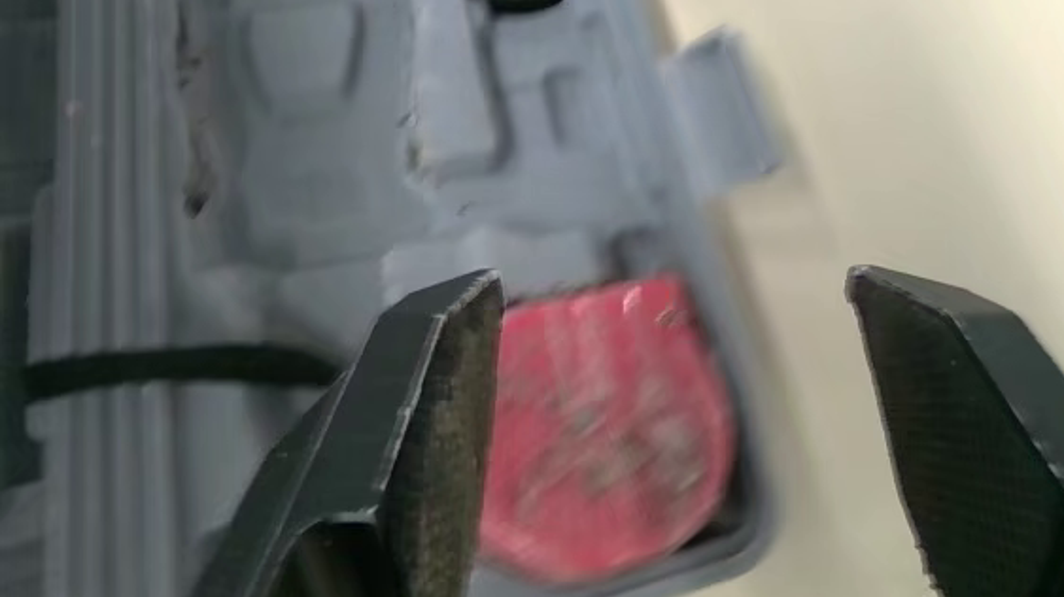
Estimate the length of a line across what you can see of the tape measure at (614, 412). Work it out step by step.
True size ~ 6.0 cm
Opposite edges: (597, 576), (629, 281)
Size in the image = sqrt((629 - 597)**2 + (576 - 281)**2) = 297 px
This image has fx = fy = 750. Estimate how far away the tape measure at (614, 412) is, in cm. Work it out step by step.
Distance = focal length * true size / size in the image = 750 * 6.0 / 297 = 15.2 cm
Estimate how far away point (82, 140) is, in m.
0.161
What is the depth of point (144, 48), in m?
0.172
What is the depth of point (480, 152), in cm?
17.3
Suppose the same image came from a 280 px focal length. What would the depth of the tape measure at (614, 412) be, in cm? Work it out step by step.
Distance = focal length * true size / size in the image = 280 * 6.0 / 297 = 5.7 cm
